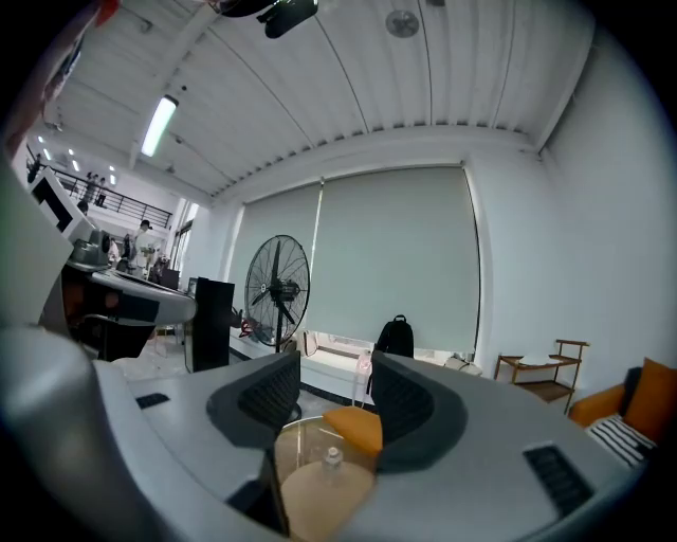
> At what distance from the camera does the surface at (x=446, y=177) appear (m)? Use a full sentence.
From the viewpoint of this photo, the surface at (x=446, y=177) is 1.31m away.
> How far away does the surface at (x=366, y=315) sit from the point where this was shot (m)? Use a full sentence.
The estimated depth of the surface at (x=366, y=315) from the camera is 1.42m.
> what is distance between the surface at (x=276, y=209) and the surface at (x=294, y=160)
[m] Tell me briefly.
Straight-line distance, the surface at (x=276, y=209) to the surface at (x=294, y=160): 0.72m.
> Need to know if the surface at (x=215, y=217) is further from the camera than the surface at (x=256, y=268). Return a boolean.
True
